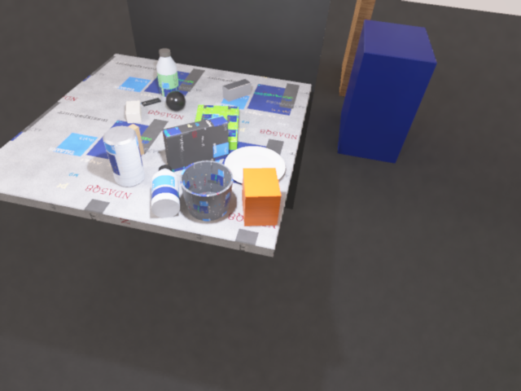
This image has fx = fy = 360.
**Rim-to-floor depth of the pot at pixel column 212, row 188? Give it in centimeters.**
8.0 centimeters

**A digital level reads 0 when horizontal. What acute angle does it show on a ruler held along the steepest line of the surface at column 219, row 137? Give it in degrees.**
90°

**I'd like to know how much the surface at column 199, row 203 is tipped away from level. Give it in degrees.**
84°

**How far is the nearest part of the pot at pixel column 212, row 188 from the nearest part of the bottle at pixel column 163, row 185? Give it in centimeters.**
1.0 centimeters

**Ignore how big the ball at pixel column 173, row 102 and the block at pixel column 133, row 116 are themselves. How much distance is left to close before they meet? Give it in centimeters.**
7.0 centimeters

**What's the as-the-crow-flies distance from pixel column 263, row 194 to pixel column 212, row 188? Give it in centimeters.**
15.9 centimeters

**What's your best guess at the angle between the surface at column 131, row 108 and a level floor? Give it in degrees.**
2°

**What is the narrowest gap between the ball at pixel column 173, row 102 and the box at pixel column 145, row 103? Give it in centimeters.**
4.0 centimeters

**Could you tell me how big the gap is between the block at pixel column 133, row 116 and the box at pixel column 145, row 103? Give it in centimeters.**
1.5 centimeters

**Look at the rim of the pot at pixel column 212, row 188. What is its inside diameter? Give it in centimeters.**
9.9 centimeters

